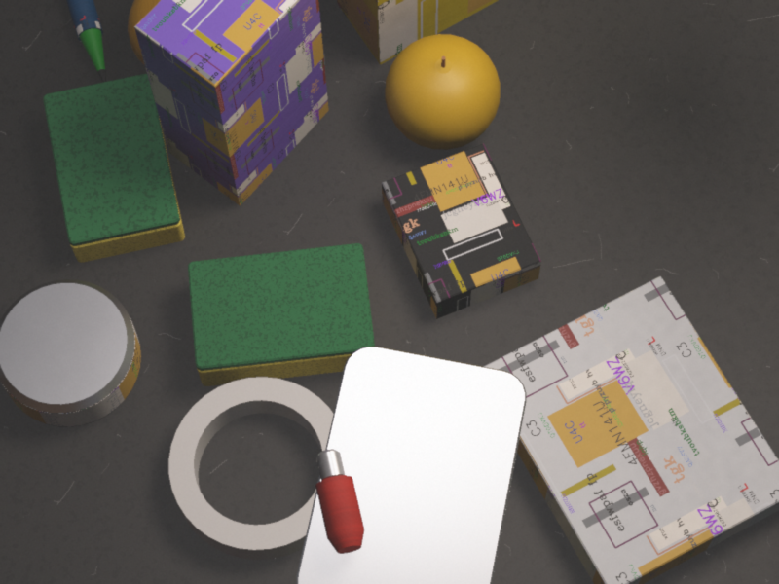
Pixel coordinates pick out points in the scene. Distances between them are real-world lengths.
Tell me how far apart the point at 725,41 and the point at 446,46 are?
0.199 metres

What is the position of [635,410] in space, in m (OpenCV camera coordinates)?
(0.144, 0.069, 1.090)

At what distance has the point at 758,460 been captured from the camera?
107.8 cm

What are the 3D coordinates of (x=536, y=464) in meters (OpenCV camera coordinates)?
(0.085, 0.100, 1.079)

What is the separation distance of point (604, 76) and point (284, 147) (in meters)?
0.214

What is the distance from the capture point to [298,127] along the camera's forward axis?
117.5 centimetres

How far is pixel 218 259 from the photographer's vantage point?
112.4 centimetres

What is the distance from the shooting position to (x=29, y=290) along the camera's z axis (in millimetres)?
1122

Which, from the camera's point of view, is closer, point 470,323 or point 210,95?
point 210,95

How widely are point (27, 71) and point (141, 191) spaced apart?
0.136 m

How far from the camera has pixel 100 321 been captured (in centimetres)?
111.1

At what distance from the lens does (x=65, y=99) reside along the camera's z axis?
3.838ft

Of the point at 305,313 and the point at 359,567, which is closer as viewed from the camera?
the point at 359,567

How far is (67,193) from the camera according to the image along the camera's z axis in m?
1.146

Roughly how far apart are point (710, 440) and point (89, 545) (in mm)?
369

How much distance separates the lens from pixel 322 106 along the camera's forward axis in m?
1.187

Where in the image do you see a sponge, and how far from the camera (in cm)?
(113, 168), 115.1 cm

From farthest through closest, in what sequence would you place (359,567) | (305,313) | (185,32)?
(305,313) > (185,32) > (359,567)

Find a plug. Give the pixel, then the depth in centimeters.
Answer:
(339, 503), 79.9 centimeters
